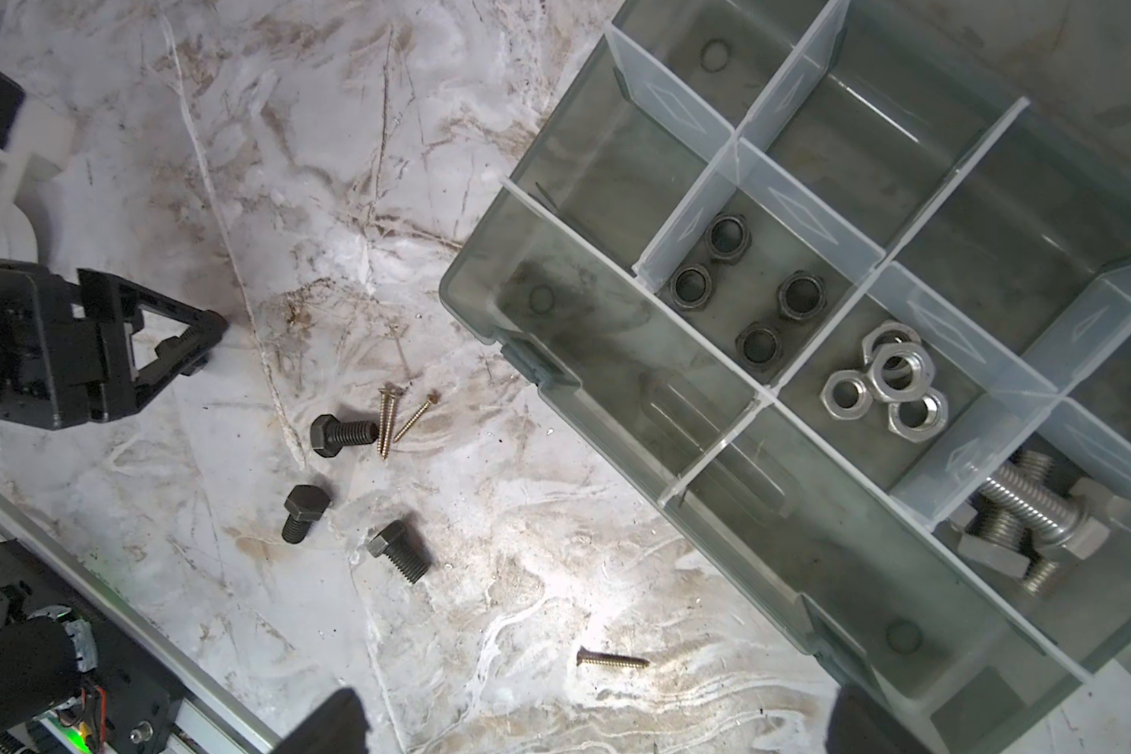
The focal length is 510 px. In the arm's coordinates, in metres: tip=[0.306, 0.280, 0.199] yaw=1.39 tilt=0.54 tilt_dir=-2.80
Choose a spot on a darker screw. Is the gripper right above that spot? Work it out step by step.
Darker screw: at (308, 500)
Where the gripper would land: (692, 523)
Error right in the image ≈ -0.231 m
Error up in the image ≈ 0.005 m
Image right, in the arm's axes = (cos(yaw), sin(yaw)) = (cos(1.39), sin(1.39)) = (0.180, 0.984)
Image up, in the arm's axes = (-sin(yaw), cos(yaw)) = (-0.984, 0.180)
Move = error right × image right + error up × image up = -0.231 × (0.180, 0.984) + 0.005 × (-0.984, 0.180) = (-0.046, -0.226) m
Target = tip + move = (0.306, 0.280) + (-0.046, -0.226) = (0.260, 0.054) m
Distance to move = √((-0.046)² + (-0.226)²) = 0.231 m
Lined up (within 0.02 m)? 0.231 ≥ 0.02, so no
